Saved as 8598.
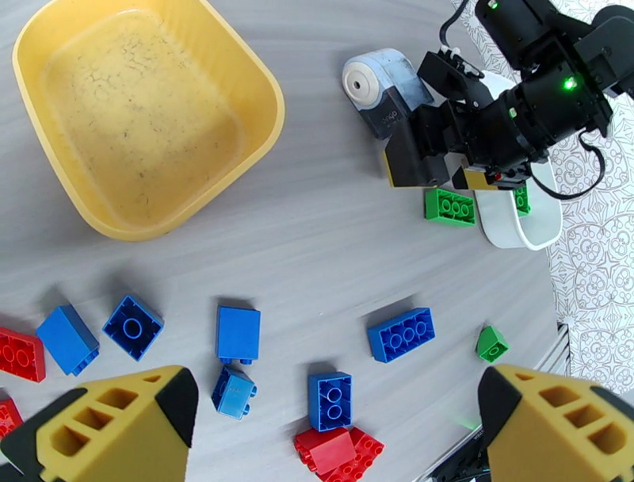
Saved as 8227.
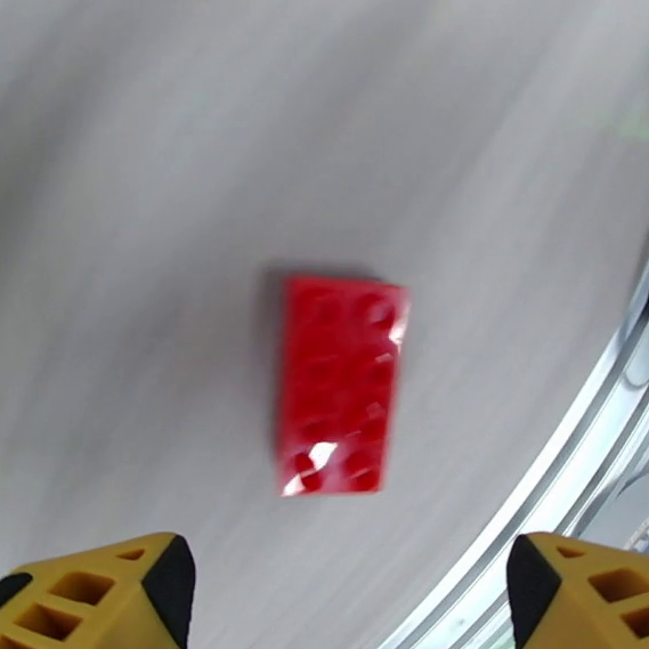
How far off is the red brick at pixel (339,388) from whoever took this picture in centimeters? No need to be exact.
13

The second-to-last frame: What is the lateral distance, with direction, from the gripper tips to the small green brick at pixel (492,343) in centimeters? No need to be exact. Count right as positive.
20

